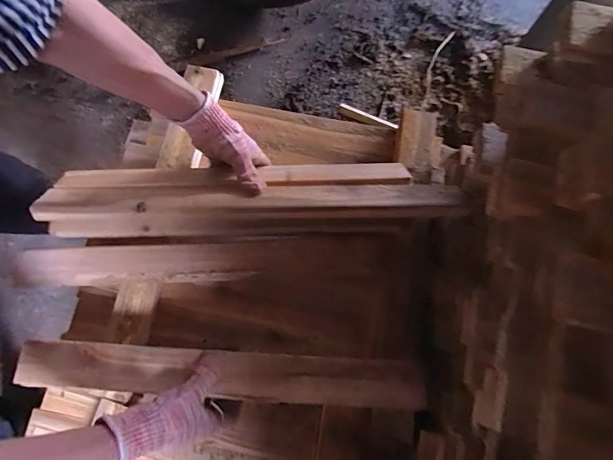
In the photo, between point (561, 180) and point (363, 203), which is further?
point (363, 203)

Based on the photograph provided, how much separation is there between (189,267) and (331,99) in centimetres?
70.0

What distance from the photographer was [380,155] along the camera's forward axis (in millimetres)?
648

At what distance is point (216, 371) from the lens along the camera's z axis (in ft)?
1.487

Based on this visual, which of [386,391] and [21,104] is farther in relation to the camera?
[21,104]

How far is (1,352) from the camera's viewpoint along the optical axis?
0.851m

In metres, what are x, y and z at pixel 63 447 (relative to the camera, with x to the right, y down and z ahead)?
(-0.222, 0.199, 0.350)

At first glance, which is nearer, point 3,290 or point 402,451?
point 402,451

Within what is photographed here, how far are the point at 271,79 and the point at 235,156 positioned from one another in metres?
0.655

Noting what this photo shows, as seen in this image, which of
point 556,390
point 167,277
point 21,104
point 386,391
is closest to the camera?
point 556,390

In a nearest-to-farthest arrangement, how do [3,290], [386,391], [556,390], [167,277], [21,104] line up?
[556,390]
[386,391]
[167,277]
[3,290]
[21,104]

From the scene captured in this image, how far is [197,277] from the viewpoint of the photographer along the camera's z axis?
530 mm

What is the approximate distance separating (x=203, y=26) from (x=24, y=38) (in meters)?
0.989

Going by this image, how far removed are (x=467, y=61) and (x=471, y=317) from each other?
851 mm

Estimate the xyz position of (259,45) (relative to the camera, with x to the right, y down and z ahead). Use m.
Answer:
(-0.133, -0.516, 1.108)

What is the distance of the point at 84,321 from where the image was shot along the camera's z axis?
0.568m

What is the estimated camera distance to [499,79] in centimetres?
46.7

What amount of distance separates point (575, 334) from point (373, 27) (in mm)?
1034

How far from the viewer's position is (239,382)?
1.524 ft

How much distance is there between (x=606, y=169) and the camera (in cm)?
32.0

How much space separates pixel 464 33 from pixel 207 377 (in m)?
1.111

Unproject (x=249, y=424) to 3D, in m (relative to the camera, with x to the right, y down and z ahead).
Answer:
(-0.078, 0.266, 0.540)

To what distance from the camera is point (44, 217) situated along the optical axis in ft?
1.578
